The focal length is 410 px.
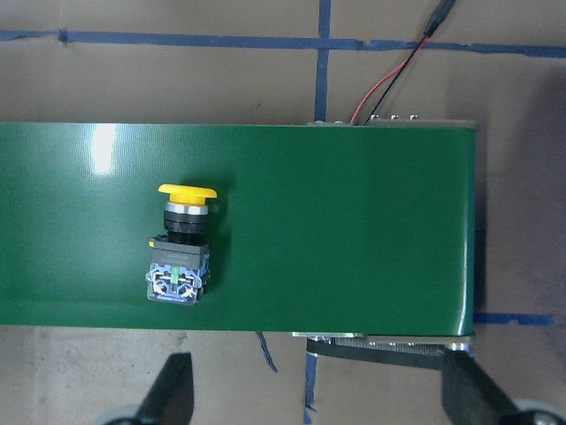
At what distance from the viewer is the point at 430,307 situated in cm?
29.9

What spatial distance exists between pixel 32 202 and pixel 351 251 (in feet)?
0.789

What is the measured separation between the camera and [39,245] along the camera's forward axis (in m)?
0.306

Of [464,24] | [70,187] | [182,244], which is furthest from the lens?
[464,24]

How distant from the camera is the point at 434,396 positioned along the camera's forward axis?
1.214ft

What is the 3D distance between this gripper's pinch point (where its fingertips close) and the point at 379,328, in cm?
15.2

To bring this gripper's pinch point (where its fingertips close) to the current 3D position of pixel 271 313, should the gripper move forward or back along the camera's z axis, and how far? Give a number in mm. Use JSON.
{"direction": "forward", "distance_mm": 141}

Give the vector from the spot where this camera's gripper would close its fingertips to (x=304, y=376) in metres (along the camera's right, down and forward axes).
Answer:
(0.006, 0.091, 0.212)

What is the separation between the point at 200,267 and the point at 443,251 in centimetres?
17.5

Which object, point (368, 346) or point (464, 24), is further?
point (464, 24)

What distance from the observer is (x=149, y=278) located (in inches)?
11.21

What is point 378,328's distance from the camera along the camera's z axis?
0.298 metres

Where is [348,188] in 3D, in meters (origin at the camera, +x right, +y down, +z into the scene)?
(0.047, -0.018, 0.301)

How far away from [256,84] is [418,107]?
14.7cm

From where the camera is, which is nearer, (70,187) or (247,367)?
(70,187)

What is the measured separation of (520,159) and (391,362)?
8.41 inches

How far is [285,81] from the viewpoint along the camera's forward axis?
0.368 meters

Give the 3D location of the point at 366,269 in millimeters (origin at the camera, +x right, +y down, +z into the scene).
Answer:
(60, 42, 301)

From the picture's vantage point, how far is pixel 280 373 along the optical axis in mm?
373

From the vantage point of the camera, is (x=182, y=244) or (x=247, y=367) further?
(x=247, y=367)

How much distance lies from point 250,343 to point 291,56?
26.1 cm

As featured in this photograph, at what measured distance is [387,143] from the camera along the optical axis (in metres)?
0.299

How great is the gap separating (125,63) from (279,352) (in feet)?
0.973

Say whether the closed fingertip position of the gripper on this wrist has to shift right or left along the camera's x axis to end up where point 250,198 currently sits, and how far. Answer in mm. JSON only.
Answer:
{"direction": "left", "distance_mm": 37}

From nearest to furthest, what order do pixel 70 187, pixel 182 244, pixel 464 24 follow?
pixel 182 244 → pixel 70 187 → pixel 464 24

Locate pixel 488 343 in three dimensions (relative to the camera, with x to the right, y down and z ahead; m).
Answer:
(0.183, 0.118, 0.368)

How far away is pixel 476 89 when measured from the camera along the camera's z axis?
0.366 metres
